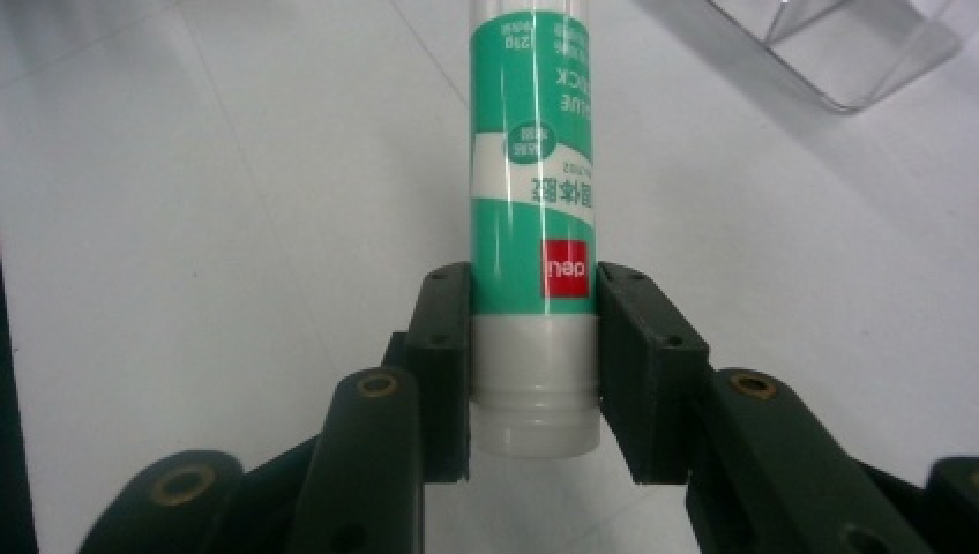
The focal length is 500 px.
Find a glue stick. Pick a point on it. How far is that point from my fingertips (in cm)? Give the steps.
Where the fingertips would meet: at (528, 306), depth ~ 11.2 cm
Glue stick: at (534, 319), depth ~ 7.8 cm
Ahead = object depth - fingertip depth = 7.8 - 11.2 = -3.4 cm
Right of the fingertips ~ -0.2 cm
Down from the fingertips ~ 0.0 cm
Total distance = sqrt(ahead**2 + right**2 + down**2) = sqrt((-3.4)**2 + (-0.2)**2 + 0.0**2) = 3.4 cm
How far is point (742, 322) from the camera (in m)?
0.158
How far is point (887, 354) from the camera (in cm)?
15.0
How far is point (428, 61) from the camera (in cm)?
22.1
